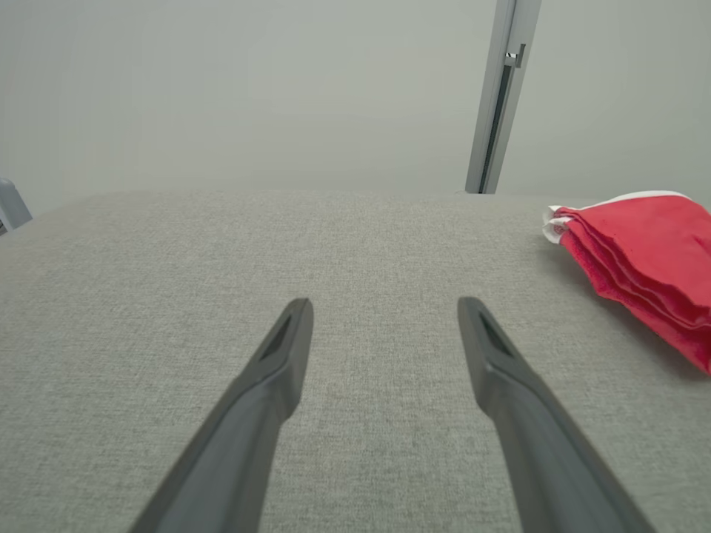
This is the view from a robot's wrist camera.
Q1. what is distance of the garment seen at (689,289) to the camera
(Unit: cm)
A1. 18.2 cm or so.

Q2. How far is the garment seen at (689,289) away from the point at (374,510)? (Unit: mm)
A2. My estimate is 203 mm.

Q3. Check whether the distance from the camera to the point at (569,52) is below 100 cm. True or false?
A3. true

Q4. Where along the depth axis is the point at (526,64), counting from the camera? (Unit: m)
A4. Somewhere near 0.593 m.

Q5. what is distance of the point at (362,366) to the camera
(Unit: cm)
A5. Estimated at 19.8 cm.

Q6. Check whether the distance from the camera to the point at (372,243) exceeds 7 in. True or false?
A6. true

